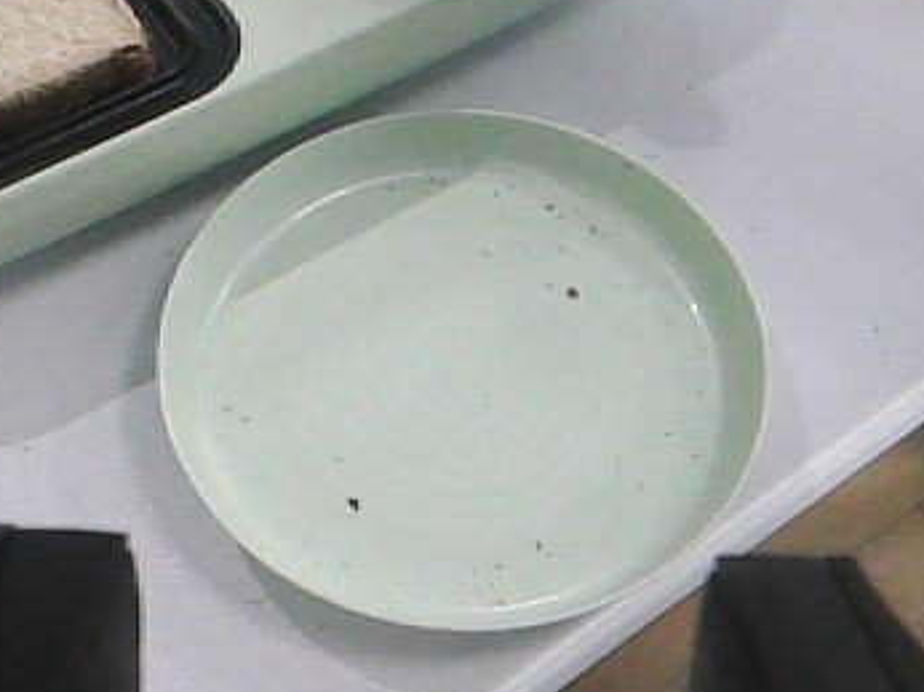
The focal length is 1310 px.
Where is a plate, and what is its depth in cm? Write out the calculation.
Pixel: (463, 370)
Edge pixels: (158, 371), (765, 371)
Size in the image = 765 - 158 = 607 px
Physical size ≈ 18.3 cm
Distance from the camera = focal length * physical size / size in the image = 1310 * 18.3 / 607 = 39.5 cm
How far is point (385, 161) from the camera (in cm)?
44.6
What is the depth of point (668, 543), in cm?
37.3
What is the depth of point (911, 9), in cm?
50.9
